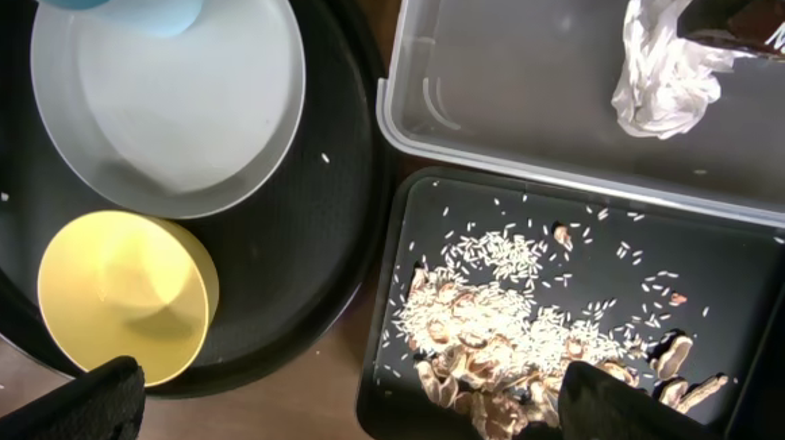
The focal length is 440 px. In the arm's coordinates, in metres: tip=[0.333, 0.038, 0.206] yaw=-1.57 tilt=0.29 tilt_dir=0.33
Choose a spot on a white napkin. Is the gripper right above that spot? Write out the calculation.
White napkin: pixel (666, 92)
Spot straight below the gripper: (380, 225)
Offset right in the image ≈ 0.152 m
Offset up in the image ≈ 0.081 m
Image right, in the arm's axes = (cos(yaw), sin(yaw)) = (cos(-1.57), sin(-1.57)) = (0.001, -1.000)
Image up, in the arm's axes = (-sin(yaw), cos(yaw)) = (1.000, 0.001)
Move = offset right * image right + offset up * image up = 0.152 * (0.001, -1.000) + 0.081 * (1.000, 0.001) = (0.081, -0.152) m
Target = tip + move = (0.333, 0.038) + (0.081, -0.152) = (0.414, -0.114) m
Length of the move = sqrt(0.081^2 + (-0.152)^2) = 0.172 m
Lined up (within 0.02 m)? 0.172 >= 0.02, so no
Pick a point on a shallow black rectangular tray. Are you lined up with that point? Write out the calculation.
Shallow black rectangular tray: pixel (723, 254)
Spot straight below the gripper: (380, 225)
Offset right in the image ≈ 0.224 m
Offset up in the image ≈ -0.015 m
Image right, in the arm's axes = (cos(yaw), sin(yaw)) = (cos(-1.57), sin(-1.57)) = (0.001, -1.000)
Image up, in the arm's axes = (-sin(yaw), cos(yaw)) = (1.000, 0.001)
Move = offset right * image right + offset up * image up = 0.224 * (0.001, -1.000) + (-0.015) * (1.000, 0.001) = (-0.015, -0.224) m
Target = tip + move = (0.333, 0.038) + (-0.015, -0.224) = (0.318, -0.186) m
Length of the move = sqrt((-0.015)^2 + (-0.224)^2) = 0.225 m
Lined up (within 0.02 m)? 0.225 >= 0.02, so no
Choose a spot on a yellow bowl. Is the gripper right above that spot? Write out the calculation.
Yellow bowl: pixel (129, 274)
Spot straight below the gripper: (380, 225)
Offset right in the image ≈ -0.190 m
Offset up in the image ≈ -0.043 m
Image right, in the arm's axes = (cos(yaw), sin(yaw)) = (cos(-1.57), sin(-1.57)) = (0.001, -1.000)
Image up, in the arm's axes = (-sin(yaw), cos(yaw)) = (1.000, 0.001)
Move = offset right * image right + offset up * image up = -0.190 * (0.001, -1.000) + (-0.043) * (1.000, 0.001) = (-0.043, 0.190) m
Target = tip + move = (0.333, 0.038) + (-0.043, 0.190) = (0.290, 0.228) m
Length of the move = sqrt((-0.043)^2 + 0.190^2) = 0.195 m
Lined up (within 0.02 m)? 0.195 >= 0.02, so no
